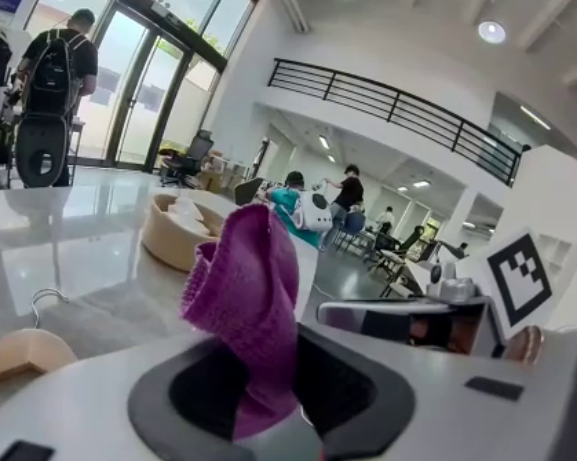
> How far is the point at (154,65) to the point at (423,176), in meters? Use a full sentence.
The point at (154,65) and the point at (423,176) are 6.59 m apart.
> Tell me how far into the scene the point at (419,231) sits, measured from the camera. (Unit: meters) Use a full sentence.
The distance from the camera to the point at (419,231) is 3.65 m.
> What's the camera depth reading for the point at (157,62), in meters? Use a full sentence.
The point at (157,62) lies at roughly 2.42 m from the camera.
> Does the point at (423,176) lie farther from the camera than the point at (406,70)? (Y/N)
Y
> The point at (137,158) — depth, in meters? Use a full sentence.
The depth of the point at (137,158) is 3.05 m.
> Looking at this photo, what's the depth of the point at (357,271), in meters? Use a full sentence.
The range from the camera to the point at (357,271) is 3.53 m.
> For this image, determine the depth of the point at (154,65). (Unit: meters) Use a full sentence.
The point at (154,65) lies at roughly 2.41 m from the camera.
